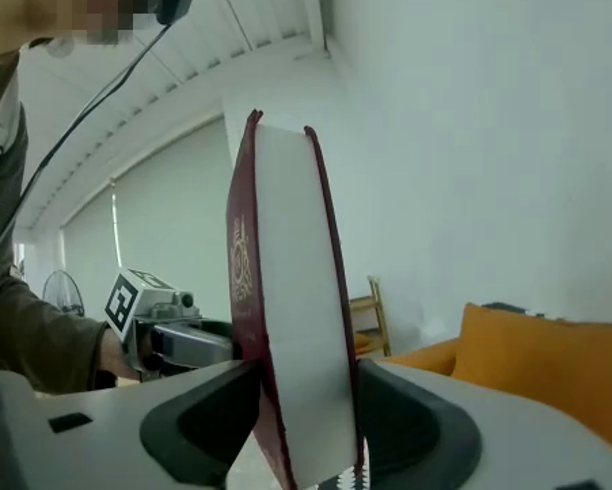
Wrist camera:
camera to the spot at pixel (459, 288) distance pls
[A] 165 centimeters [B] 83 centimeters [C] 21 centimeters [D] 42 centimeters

B

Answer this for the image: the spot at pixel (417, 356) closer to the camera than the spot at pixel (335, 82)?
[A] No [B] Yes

B

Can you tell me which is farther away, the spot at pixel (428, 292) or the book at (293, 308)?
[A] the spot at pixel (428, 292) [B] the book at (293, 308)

A

